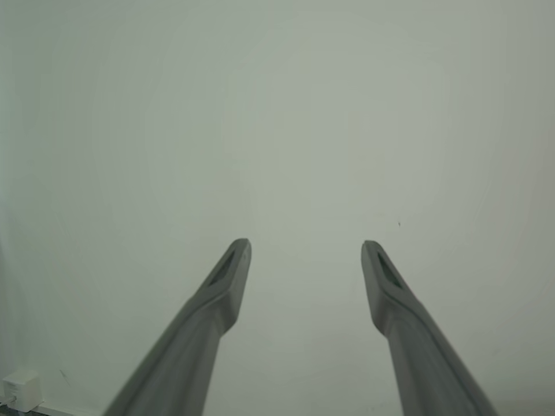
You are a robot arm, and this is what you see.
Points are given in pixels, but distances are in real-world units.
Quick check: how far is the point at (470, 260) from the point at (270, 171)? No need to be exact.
Between the point at (470, 260) and the point at (270, 171), the distance is 0.43 m.
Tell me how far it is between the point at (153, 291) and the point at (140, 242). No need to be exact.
The real-world distance between the point at (153, 291) and the point at (140, 242) is approximately 0.12 m.
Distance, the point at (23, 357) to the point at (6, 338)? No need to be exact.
Straight-line distance, the point at (23, 357) to the point at (6, 338): 0.08 m.
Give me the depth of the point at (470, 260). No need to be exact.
The point at (470, 260) lies at roughly 0.48 m from the camera.
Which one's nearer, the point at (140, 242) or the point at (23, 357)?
Of the point at (140, 242) and the point at (23, 357), the lower depth value goes to the point at (140, 242).
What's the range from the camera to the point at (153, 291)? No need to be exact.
The point at (153, 291) lies at roughly 0.68 m from the camera.
